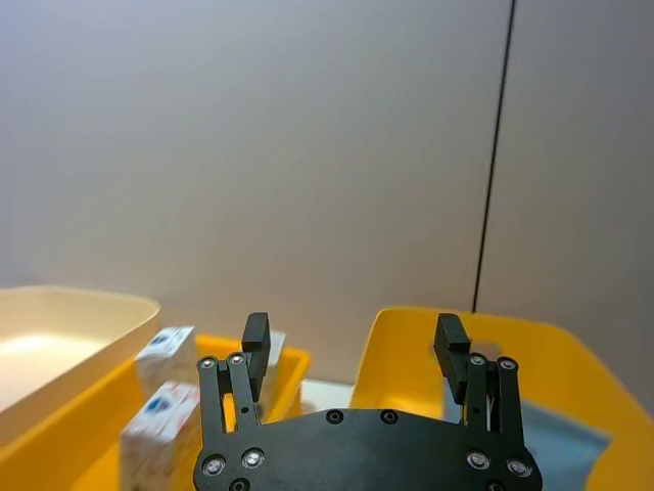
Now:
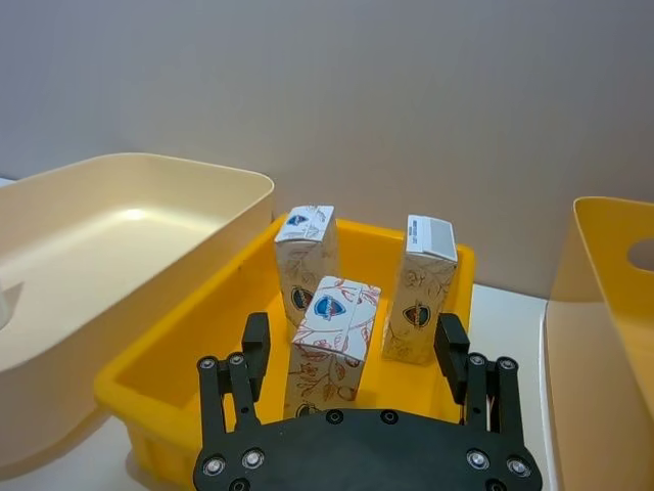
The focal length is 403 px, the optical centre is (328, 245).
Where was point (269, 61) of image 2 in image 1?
[154, 212]
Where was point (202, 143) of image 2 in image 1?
[98, 275]
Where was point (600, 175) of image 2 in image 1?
[401, 290]
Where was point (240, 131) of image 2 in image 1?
[131, 265]
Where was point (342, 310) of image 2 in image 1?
[169, 406]
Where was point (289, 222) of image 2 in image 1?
[152, 342]
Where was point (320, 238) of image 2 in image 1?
[172, 354]
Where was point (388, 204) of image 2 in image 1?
hidden
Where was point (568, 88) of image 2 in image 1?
[367, 231]
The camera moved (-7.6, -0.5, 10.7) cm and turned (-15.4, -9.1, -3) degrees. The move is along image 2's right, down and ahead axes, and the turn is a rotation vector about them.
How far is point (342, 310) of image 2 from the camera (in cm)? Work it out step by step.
In image 1: (169, 406)
Lens distortion: small
Corrected for the turn = (169, 406) rotated by (15.4, 9.1, 3) degrees = (242, 280)
Shift in x = 242 - 342 = -100 px
Pixels from centre = 242 - 328 = -86 px
Depth = (focal length * move right - pixels from centre * move ahead) / shift = (403 * (-7.6) - (-86) * 10.7) / (-100) = (-3062.8 - (-920.2)) / (-100) = -2142.6 / (-100) = 21.4 cm
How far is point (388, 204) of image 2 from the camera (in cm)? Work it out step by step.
In image 1: hidden, so can't triangulate
Estimated depth ≈ 42.7 cm
